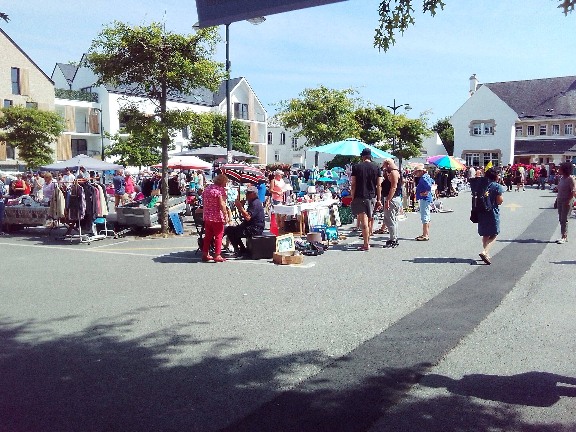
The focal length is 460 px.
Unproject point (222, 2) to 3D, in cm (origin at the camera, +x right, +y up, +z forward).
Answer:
(-57, 186, 405)

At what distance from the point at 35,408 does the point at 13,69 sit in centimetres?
4194

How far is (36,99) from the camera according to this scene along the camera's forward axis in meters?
38.6

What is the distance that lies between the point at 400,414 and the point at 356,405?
0.31 meters

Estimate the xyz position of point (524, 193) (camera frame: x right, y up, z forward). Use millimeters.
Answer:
(14047, 1329, 27562)

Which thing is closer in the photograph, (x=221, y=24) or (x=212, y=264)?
(x=221, y=24)

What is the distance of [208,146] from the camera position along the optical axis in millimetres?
21578

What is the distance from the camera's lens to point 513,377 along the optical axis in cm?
384

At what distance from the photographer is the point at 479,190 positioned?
7.83m

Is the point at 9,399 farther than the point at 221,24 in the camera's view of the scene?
No

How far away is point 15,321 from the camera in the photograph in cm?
543

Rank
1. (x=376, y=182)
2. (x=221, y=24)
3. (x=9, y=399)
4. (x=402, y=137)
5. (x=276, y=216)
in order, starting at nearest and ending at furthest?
(x=9, y=399) → (x=221, y=24) → (x=376, y=182) → (x=276, y=216) → (x=402, y=137)

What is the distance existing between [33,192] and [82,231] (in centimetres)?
846

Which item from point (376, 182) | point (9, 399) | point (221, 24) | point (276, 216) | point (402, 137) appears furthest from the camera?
point (402, 137)

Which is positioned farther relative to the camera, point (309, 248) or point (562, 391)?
point (309, 248)

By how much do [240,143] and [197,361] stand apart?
4487 centimetres

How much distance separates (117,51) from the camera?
38.6 feet

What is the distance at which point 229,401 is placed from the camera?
11.5ft

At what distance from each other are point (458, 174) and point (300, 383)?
37.8 meters

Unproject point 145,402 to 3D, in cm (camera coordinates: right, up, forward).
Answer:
(-108, -141, 351)

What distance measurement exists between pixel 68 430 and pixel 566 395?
3.65 metres

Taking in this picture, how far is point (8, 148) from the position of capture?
38.2 metres

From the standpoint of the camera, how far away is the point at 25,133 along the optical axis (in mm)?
30672
